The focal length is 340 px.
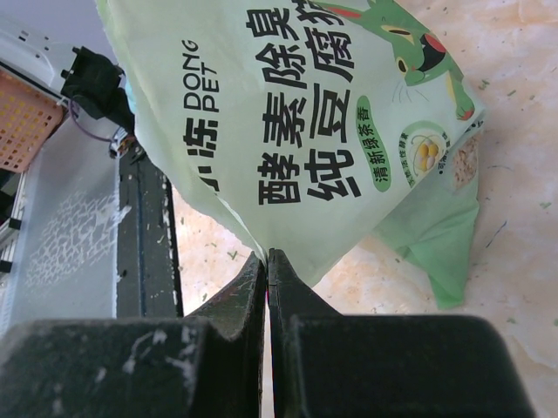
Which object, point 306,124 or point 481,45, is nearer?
point 306,124

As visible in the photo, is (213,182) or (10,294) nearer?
(213,182)

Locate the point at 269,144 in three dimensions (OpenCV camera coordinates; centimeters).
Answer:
(-0.4, -3.0, 15.2)

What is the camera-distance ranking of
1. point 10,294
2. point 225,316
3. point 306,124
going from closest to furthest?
point 225,316 → point 306,124 → point 10,294

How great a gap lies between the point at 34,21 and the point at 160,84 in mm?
862

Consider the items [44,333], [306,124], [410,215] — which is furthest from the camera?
[410,215]

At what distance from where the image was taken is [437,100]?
0.639 ft

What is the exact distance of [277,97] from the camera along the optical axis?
0.15 metres

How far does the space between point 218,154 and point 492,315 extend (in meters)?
0.22

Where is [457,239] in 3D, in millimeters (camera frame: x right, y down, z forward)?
(134, 20, 255)

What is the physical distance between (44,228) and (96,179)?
0.606 ft

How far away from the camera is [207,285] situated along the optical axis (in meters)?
0.41

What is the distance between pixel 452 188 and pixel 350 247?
4.82 inches

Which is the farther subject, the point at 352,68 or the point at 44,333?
the point at 352,68

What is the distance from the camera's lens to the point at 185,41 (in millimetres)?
143

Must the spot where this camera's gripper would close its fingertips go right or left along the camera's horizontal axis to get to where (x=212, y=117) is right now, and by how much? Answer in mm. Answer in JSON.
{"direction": "left", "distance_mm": 24}

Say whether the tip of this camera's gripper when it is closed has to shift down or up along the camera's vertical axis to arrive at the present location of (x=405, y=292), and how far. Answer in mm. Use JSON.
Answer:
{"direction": "down", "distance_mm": 45}

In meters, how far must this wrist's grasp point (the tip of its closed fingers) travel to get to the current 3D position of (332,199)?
0.04

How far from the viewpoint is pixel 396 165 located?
0.587ft

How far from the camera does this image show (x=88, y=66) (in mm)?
541

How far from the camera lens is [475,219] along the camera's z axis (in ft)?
0.86

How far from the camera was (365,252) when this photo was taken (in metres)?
0.31

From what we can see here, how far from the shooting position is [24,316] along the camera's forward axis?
0.64 metres

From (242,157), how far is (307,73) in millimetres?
54

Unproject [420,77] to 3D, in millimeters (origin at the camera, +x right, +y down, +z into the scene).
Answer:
(82, -78, 195)

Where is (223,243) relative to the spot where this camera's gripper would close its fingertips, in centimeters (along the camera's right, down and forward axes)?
(-6.3, 1.8, 26.6)

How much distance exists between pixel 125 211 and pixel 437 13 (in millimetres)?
519
